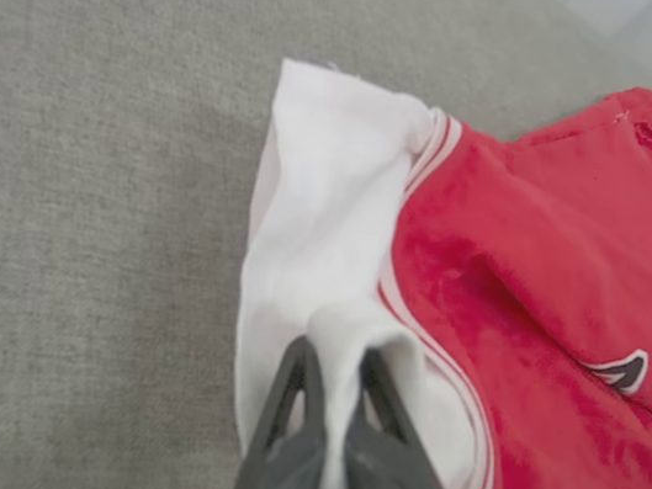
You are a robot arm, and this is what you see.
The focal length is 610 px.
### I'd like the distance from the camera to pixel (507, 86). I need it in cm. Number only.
27.9

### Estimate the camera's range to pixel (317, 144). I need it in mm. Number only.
136

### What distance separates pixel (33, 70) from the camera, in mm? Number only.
149

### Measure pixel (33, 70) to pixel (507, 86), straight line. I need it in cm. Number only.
20.4

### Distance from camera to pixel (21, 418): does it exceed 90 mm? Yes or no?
yes

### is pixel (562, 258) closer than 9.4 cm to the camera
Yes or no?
no

